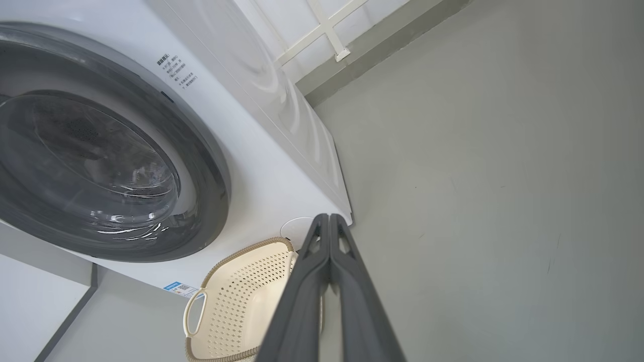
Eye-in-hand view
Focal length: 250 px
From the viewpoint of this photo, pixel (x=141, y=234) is 50.1 cm away.
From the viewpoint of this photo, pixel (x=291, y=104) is 59.4 cm away.
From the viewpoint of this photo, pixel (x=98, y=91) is 30.0 cm away.
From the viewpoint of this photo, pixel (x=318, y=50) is 108.2 cm away.
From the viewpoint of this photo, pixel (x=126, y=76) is 29.2 cm away.
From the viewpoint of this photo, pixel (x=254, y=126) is 38.9 cm away.
